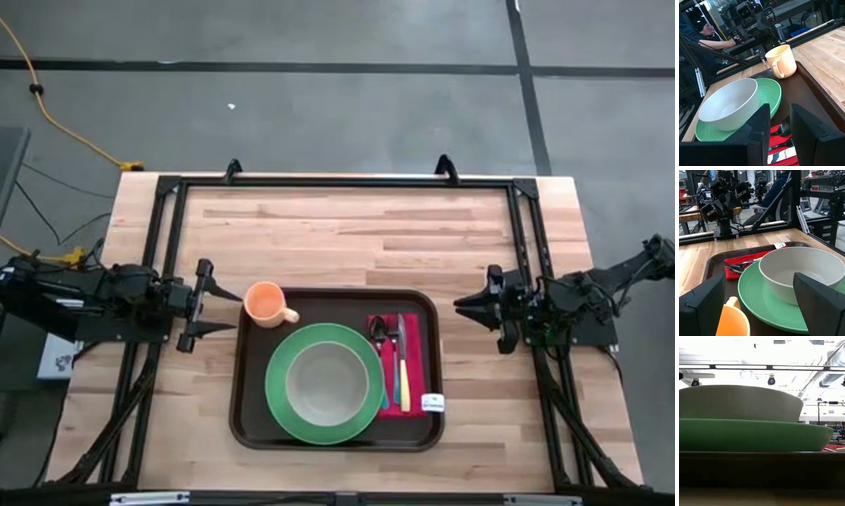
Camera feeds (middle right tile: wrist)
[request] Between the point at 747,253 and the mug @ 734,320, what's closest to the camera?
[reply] mug @ 734,320
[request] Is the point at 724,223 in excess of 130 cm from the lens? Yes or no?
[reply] No.
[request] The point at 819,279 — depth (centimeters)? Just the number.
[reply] 35.6
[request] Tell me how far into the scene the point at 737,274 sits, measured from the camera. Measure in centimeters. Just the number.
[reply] 41.2
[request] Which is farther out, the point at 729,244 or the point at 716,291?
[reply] point at 729,244
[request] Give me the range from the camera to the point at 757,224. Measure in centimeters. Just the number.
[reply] 74.9
